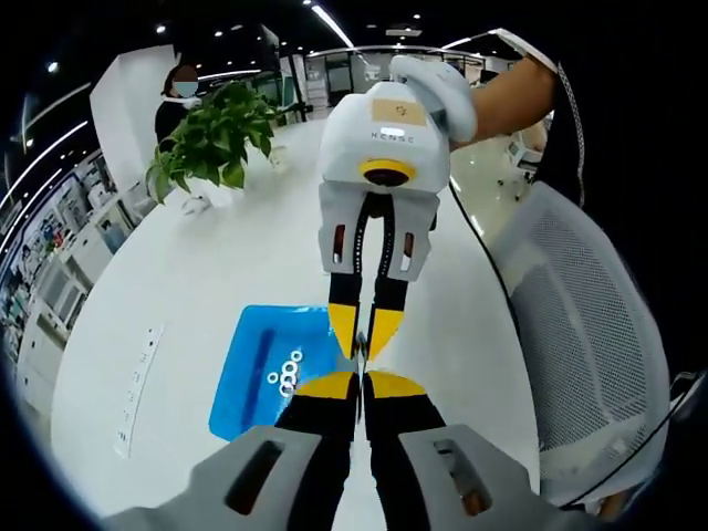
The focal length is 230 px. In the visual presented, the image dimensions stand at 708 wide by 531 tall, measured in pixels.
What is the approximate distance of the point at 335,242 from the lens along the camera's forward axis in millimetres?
164

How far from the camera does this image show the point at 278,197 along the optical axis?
1.890ft

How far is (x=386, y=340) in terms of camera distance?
0.165 metres

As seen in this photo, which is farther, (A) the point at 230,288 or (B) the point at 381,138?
(A) the point at 230,288

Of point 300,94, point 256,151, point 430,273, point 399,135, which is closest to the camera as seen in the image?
point 399,135

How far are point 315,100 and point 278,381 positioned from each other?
21.435 ft

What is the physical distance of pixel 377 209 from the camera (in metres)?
0.177

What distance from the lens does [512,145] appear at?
1.662m

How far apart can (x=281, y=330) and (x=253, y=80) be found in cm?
595.4

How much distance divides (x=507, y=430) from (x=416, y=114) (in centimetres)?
30.1

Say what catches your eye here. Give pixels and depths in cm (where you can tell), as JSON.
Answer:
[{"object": "mesh chair", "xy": [585, 331]}, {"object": "container", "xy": [249, 365], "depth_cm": 25.5}]

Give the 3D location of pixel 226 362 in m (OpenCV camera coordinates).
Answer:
(-0.147, 0.106, 0.216)

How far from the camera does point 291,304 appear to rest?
33.2cm

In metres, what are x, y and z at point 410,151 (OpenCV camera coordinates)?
(0.023, -0.051, 0.092)

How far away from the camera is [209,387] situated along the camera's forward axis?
238 mm

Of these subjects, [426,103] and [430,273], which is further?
[430,273]

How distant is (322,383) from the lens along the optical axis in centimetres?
9.3

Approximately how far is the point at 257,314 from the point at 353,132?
0.253 metres
